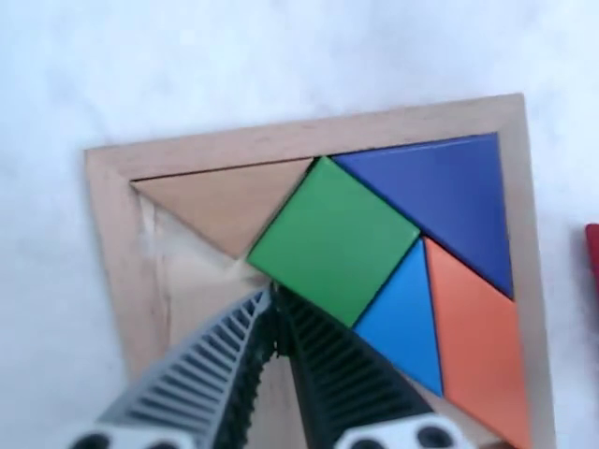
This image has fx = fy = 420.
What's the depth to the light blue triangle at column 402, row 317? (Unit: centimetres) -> 12.1 centimetres or so.
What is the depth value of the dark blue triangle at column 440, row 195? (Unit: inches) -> It's roughly 4.7 inches from the lens.
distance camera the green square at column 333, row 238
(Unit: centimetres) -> 11.7 centimetres.
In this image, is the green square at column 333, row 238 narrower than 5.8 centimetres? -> yes
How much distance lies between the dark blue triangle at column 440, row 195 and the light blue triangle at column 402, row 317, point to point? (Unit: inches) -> I'd say 1.4 inches.
